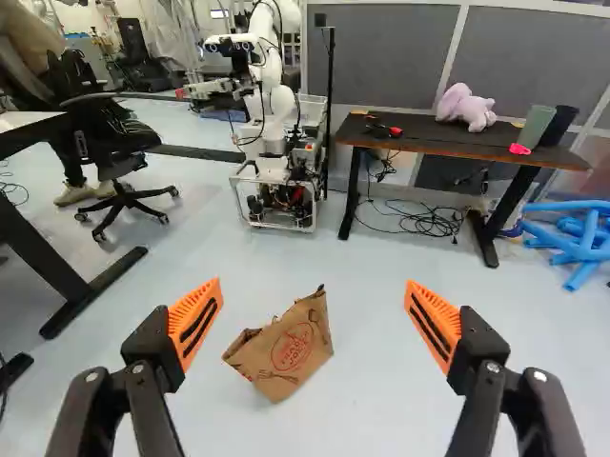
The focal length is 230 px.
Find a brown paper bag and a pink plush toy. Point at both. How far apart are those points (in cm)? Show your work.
Brown paper bag: pixel (276, 356), depth ≈ 74.8 cm
Pink plush toy: pixel (458, 104), depth ≈ 119.5 cm
Difference in the image plane ≈ 141.0 cm
Depth difference = 119.5 - 74.8 = 44.7 cm
Total distance = √(difference in the image plane² + depth difference²) = √(141.0² + 44.7²) = 147.9 cm
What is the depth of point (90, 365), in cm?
89.6
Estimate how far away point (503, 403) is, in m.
0.103
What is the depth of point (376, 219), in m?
1.659
